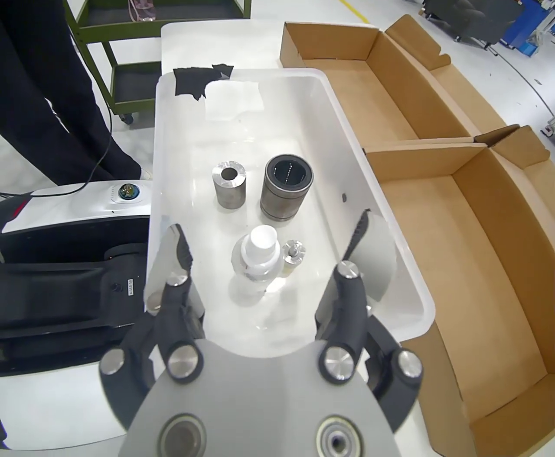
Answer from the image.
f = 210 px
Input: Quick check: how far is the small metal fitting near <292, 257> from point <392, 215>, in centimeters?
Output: 9.6 cm
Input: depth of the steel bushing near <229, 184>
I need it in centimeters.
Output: 22.9 cm
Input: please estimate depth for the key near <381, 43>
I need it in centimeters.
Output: not found
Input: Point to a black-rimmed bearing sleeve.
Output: <286, 186>
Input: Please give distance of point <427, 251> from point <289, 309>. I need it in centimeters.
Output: 20.0 cm
